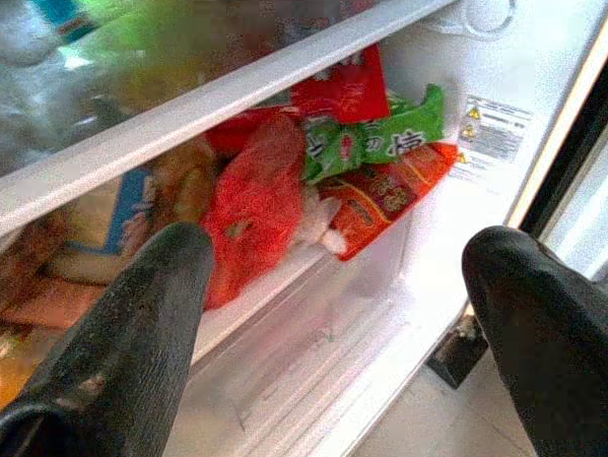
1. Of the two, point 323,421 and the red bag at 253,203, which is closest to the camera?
the red bag at 253,203
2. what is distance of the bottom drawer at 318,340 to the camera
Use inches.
24.2 inches
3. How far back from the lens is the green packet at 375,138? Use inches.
18.3 inches
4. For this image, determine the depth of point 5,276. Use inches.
11.9 inches
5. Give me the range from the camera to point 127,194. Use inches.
13.3 inches
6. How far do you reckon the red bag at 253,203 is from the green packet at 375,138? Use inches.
6.7 inches
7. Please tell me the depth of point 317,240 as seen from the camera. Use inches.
18.8 inches
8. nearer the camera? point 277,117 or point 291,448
point 277,117
